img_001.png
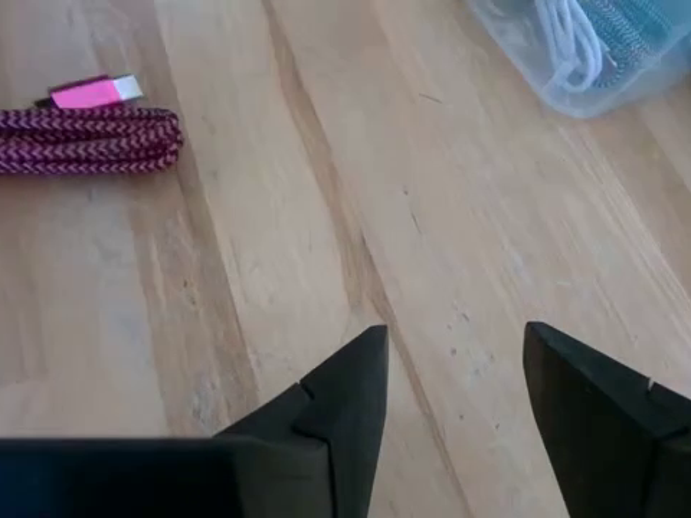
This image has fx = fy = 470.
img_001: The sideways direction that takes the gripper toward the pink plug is left.
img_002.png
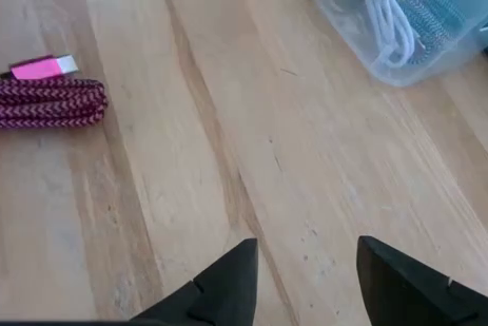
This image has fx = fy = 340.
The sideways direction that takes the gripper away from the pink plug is right.
